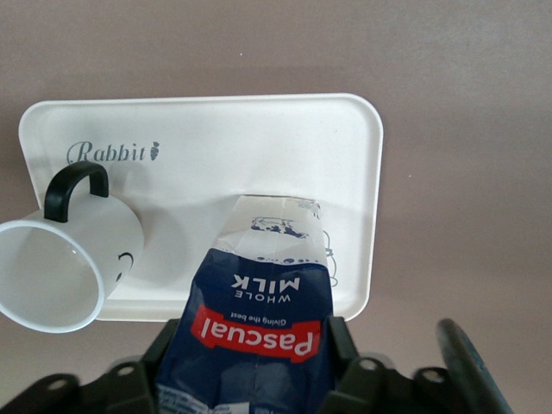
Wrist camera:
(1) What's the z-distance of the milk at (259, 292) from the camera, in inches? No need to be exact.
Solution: 6 inches
